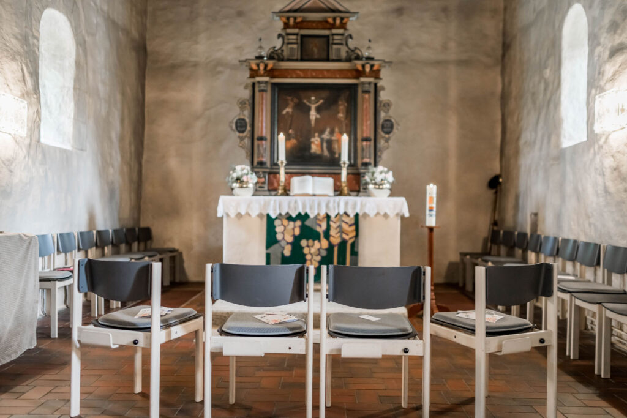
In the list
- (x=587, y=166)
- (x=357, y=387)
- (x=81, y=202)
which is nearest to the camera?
(x=357, y=387)

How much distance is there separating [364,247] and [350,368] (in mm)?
2003

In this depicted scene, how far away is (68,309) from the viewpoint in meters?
5.48

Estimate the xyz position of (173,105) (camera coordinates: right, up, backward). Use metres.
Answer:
(-2.24, 1.65, -7.90)

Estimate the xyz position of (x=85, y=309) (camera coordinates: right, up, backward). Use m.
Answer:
(-2.56, -1.13, -5.55)

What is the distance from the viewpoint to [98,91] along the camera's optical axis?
6.36m

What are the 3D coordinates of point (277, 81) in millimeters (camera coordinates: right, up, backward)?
(-536, 1914, -7387)

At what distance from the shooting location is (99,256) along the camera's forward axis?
623cm

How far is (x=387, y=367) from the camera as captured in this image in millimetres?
3561

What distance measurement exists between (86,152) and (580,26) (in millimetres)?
5962

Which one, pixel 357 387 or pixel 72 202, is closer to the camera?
pixel 357 387

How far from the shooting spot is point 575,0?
17.6 feet

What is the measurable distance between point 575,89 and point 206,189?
5299mm

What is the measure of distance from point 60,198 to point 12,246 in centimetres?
238

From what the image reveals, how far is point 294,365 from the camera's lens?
3592mm

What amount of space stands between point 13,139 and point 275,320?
11.1 ft

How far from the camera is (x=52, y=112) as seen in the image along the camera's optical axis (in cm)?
549

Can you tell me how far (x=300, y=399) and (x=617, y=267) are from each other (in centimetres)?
304

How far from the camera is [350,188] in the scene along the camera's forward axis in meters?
7.42

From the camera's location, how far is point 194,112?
7.89 m

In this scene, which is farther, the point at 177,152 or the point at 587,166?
the point at 177,152

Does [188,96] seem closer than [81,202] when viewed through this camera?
No

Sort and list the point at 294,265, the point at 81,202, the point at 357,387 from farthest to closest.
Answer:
the point at 81,202 → the point at 357,387 → the point at 294,265
